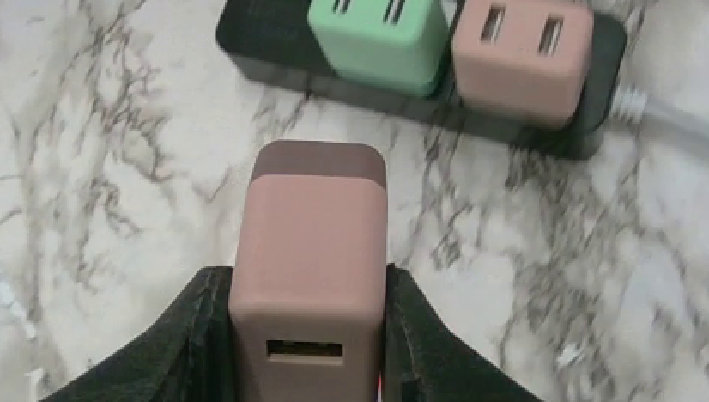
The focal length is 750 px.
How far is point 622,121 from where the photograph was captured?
0.29 metres

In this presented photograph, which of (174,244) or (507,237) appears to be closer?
(507,237)

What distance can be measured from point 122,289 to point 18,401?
0.07 meters

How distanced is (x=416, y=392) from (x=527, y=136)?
8.05 inches

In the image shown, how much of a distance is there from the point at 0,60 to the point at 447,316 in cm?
25.4

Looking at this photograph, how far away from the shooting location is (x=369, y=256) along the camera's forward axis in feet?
0.41

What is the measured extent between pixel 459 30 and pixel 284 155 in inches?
4.39

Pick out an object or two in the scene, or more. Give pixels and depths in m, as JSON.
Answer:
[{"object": "seated pink plug", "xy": [522, 55], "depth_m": 0.227}, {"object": "seated green plug", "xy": [380, 26], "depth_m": 0.240}, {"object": "black power strip", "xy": [260, 42], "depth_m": 0.301}]

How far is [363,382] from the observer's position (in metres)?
0.13

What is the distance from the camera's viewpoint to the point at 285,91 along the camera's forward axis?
327 millimetres

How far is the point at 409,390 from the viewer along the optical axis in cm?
8.7

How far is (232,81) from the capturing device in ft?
1.10

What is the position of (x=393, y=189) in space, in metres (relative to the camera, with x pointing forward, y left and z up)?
(0.306, -0.016, 0.005)

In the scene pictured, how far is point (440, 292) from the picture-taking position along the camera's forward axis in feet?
0.96

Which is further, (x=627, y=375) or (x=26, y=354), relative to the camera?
(x=26, y=354)

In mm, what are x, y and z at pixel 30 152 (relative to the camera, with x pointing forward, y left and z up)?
(351, 155, 23)

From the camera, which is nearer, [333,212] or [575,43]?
[333,212]

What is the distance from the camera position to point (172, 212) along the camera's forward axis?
32.6cm
